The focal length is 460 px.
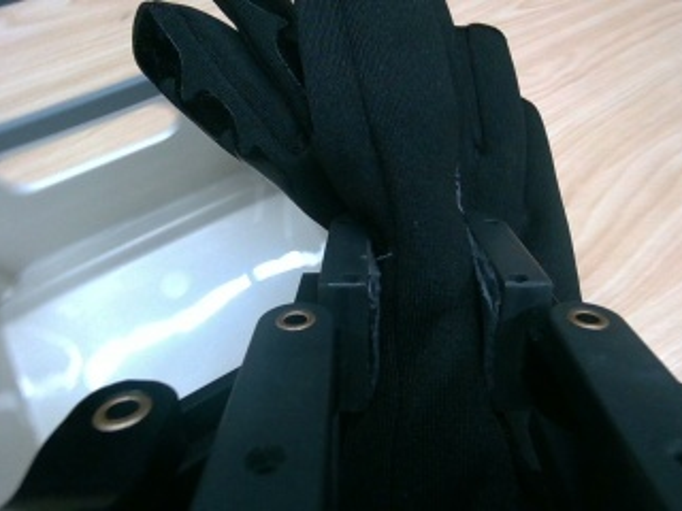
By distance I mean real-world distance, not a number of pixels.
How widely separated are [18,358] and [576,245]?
1.061ft

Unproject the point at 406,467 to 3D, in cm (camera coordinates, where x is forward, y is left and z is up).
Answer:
(9.5, -1.4, -4.4)

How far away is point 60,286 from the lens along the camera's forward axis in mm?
265

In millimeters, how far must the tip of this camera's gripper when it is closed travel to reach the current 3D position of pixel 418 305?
18

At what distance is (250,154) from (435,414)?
0.246 feet

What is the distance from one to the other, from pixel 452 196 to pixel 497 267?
0.020 m

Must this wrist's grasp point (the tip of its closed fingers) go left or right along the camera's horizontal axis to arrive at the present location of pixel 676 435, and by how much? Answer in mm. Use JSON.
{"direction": "right", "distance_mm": 18}

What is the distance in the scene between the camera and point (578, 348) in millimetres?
65

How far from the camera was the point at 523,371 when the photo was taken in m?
0.084

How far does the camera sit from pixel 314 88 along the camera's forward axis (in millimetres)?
99

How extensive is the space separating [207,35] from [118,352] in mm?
192

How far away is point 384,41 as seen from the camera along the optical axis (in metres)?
0.098

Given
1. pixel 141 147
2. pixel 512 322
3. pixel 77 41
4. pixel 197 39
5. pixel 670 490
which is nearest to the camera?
pixel 670 490

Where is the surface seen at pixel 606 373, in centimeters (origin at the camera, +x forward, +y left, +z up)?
(5.9, -3.6, -1.6)

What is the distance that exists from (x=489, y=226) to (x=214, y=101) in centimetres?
7.3

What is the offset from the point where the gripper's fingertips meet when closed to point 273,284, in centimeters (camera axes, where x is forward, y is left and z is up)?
(15.7, 5.7, -1.4)

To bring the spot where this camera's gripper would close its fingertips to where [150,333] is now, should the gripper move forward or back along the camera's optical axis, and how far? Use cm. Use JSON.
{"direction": "forward", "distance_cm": 14.5}

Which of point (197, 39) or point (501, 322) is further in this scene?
point (197, 39)

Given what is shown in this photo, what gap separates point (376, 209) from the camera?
0.100 metres

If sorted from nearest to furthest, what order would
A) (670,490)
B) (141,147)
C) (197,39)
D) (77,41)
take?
(670,490) < (197,39) < (141,147) < (77,41)

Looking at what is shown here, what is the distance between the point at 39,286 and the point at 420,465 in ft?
0.815

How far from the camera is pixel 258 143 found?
0.371 ft

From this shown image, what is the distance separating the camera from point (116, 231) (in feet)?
0.914

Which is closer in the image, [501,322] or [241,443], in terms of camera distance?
[241,443]

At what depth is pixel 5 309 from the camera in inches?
10.17

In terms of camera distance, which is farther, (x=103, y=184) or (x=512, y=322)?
(x=103, y=184)

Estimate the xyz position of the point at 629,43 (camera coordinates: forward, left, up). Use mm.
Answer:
(371, -246, 181)
